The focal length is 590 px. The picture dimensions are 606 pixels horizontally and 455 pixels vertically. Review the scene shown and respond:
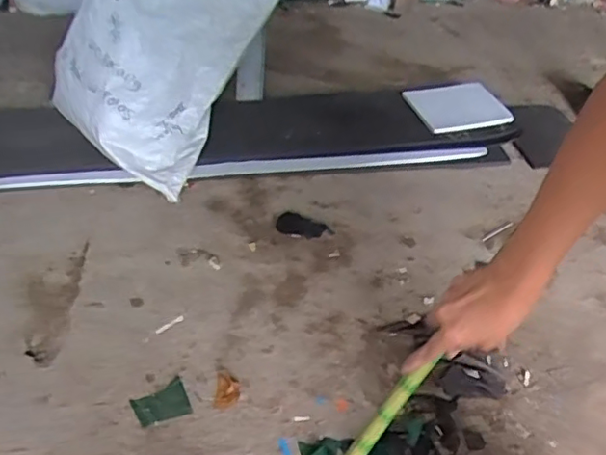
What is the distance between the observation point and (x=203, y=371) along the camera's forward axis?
103.1 cm

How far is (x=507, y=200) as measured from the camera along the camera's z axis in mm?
1460

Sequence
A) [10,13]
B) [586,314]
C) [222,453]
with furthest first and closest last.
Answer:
1. [10,13]
2. [586,314]
3. [222,453]

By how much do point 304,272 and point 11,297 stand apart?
0.56 meters

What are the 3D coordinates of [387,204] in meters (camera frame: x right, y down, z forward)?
(0.203, -0.054, 1.415)

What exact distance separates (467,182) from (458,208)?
0.373 feet

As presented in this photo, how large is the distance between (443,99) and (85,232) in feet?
3.53

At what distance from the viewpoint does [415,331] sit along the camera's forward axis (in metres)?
1.13

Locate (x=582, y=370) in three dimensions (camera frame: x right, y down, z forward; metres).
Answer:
(0.523, 0.268, 1.106)

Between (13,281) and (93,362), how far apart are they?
262 mm

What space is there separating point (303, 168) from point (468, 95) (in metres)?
0.63

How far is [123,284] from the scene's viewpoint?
3.794ft

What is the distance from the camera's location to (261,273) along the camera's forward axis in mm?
1212

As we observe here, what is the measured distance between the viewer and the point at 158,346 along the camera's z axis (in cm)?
105.5

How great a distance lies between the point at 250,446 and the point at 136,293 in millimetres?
379

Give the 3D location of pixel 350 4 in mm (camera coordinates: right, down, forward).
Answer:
(190, -896, 2377)

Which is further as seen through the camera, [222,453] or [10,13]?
[10,13]

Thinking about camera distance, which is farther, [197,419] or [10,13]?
[10,13]

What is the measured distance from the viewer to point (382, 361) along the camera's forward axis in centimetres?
106.6

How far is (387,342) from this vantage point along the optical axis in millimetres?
1103

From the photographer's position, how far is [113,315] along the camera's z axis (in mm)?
1101

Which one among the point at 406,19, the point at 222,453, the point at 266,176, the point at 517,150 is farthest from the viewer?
the point at 406,19

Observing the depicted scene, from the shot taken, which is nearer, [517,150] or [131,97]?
[131,97]
